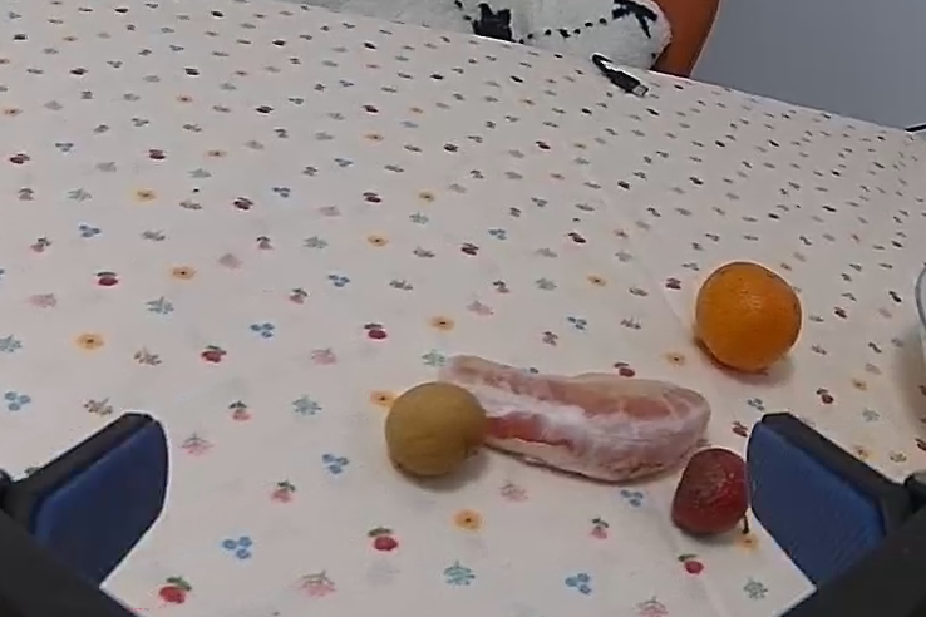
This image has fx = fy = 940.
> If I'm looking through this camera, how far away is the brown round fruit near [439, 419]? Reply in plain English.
From where the picture was taken, the brown round fruit near [439, 419] is about 0.244 m away.
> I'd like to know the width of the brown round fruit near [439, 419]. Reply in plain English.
The width of the brown round fruit near [439, 419] is 0.028 m.
